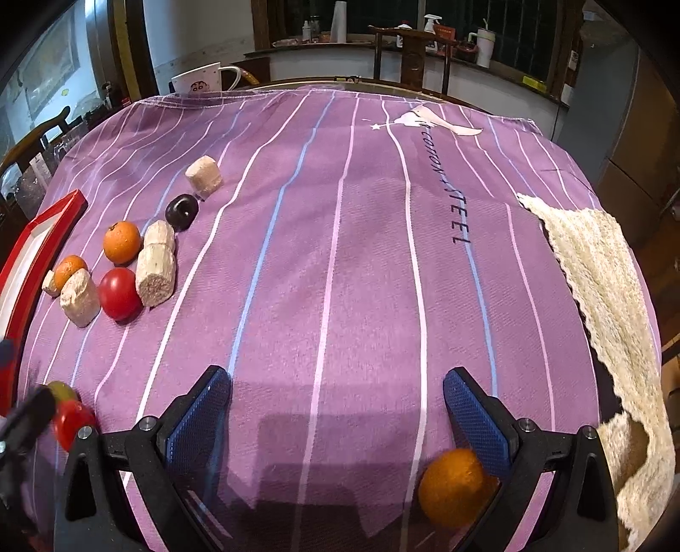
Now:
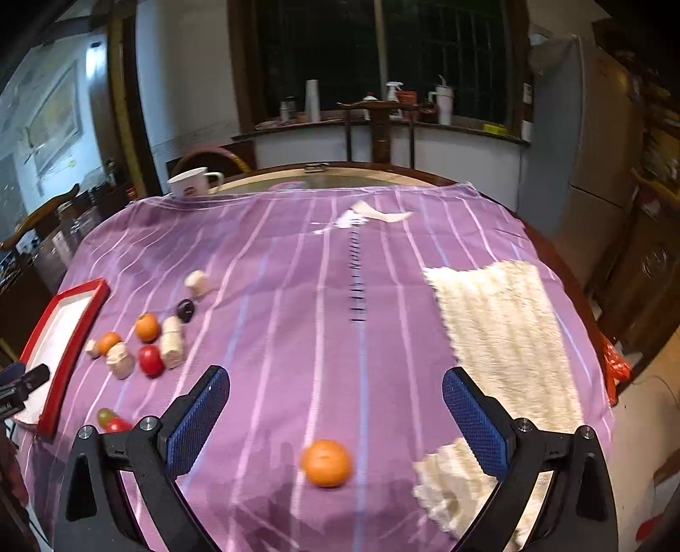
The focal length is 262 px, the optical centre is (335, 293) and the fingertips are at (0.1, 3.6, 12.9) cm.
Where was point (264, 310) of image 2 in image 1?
[313, 210]
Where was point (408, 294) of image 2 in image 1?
[514, 218]
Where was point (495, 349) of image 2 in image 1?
[614, 310]
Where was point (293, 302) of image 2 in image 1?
[366, 200]
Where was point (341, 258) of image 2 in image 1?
[420, 156]
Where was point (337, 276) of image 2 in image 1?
[422, 176]
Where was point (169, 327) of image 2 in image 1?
[153, 237]
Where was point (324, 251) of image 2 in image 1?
[395, 145]
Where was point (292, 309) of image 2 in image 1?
[366, 209]
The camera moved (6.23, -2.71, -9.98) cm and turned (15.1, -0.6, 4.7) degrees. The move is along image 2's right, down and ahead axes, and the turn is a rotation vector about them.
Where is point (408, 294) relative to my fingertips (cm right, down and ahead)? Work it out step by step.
Match in image 1: (514, 218)
Lens distortion: too large to triangulate
Depth by eye: about 27.5 cm
Right of the camera = (x - centre x) * depth / focal length = (408 - 335) * 27.5 / 262 = 7.7 cm
Down from the camera = (y - centre y) * depth / focal length = (294 - 293) * 27.5 / 262 = 0.1 cm
From the fingertips = (right, down, depth) - fingertips = (7.7, 0.1, 27.5) - (0.1, 3.6, 12.9) = (7.6, -3.5, 14.6) cm
Would closing now pinch that exact spot? no
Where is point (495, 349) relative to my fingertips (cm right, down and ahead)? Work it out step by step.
Match in image 1: (614, 310)
Lens distortion: too large to triangulate
Depth by eye: about 19.9 cm
Right of the camera: about 14.3 cm
Down from the camera: about 5.0 cm
From the fingertips = (right, down, depth) - fingertips = (14.3, 5.0, 19.9) - (0.1, 3.6, 12.9) = (14.2, 1.4, 7.0) cm
Would closing now pinch that exact spot? no
